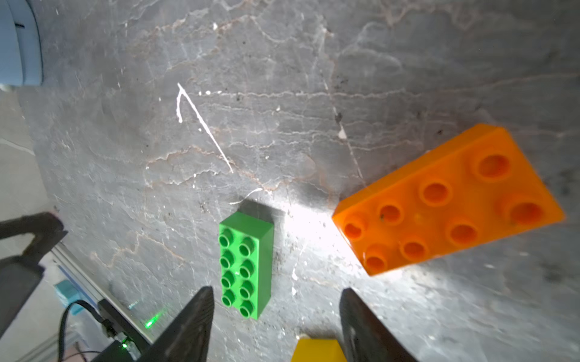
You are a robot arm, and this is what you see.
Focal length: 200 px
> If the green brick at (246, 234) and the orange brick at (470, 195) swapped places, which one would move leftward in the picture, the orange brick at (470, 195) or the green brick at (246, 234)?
The orange brick.
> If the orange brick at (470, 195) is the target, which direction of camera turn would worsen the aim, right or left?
Left.
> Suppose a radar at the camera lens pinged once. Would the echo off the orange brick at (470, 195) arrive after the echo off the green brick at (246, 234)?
No.
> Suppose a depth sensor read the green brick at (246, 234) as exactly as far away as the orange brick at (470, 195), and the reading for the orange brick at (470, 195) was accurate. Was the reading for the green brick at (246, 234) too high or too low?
Too low.
